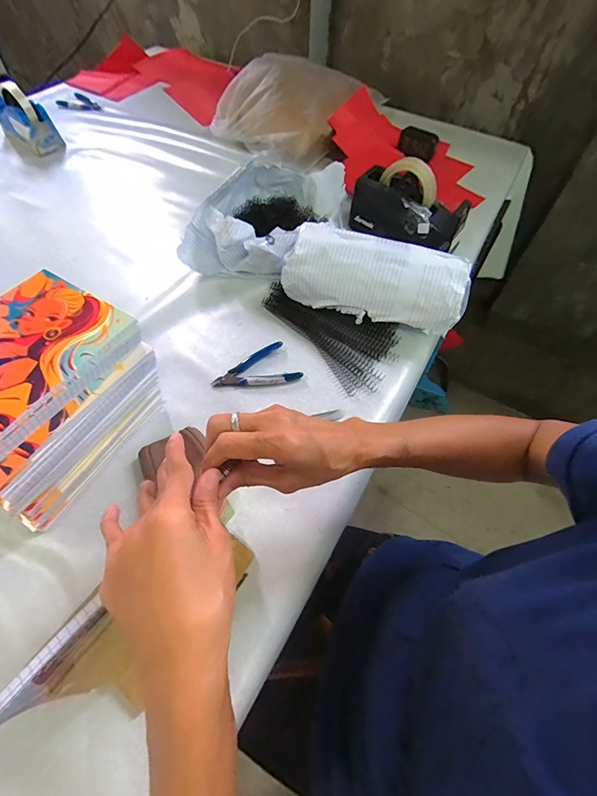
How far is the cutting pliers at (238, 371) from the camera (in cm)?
52.0
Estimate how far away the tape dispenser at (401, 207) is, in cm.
63.8
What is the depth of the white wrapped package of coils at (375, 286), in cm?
54.2
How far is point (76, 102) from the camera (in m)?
0.964
